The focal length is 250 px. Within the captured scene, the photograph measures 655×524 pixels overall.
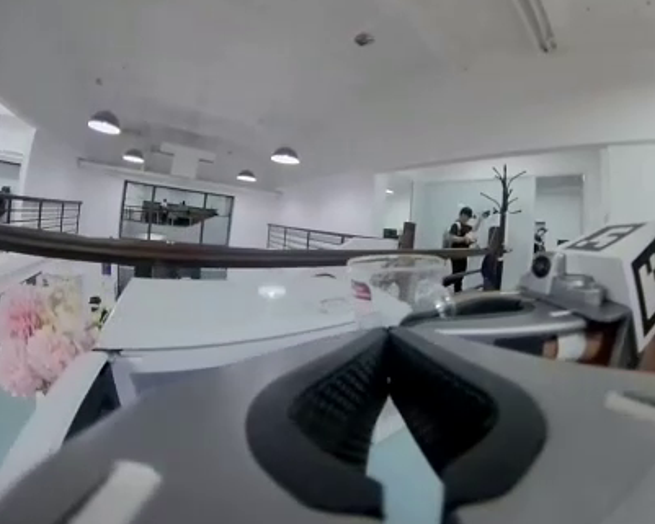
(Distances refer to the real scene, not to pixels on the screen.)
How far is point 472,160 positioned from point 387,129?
65.14 inches

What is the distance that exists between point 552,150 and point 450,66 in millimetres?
1816

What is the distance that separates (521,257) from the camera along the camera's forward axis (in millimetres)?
3600

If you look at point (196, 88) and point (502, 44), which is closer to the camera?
point (502, 44)

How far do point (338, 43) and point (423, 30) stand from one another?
1212 millimetres

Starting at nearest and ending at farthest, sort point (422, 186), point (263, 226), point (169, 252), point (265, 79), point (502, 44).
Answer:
point (169, 252) < point (502, 44) < point (265, 79) < point (422, 186) < point (263, 226)

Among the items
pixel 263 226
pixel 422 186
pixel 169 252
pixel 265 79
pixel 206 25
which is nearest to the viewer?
pixel 169 252

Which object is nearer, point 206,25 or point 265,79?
point 206,25

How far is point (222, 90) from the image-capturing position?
4038mm

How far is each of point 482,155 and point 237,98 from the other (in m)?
4.745

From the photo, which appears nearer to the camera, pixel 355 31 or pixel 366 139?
pixel 355 31

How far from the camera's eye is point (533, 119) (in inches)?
72.09

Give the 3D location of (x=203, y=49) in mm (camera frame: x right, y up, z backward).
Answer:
(-2123, 3107, -2845)

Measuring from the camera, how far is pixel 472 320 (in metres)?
0.133

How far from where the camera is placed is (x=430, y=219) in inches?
192.43

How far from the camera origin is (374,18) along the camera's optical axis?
6.487 ft

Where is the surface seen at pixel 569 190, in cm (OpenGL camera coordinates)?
(458.7, 118.4, -315.2)

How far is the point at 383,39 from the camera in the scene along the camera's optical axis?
7.612ft

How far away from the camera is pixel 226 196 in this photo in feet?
21.670

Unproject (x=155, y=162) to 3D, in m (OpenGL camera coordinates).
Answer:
(-4.698, 2.400, -5.788)

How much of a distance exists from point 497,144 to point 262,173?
19.960ft

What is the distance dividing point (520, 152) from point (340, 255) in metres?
2.618

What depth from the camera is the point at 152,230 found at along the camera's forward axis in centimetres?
635.9
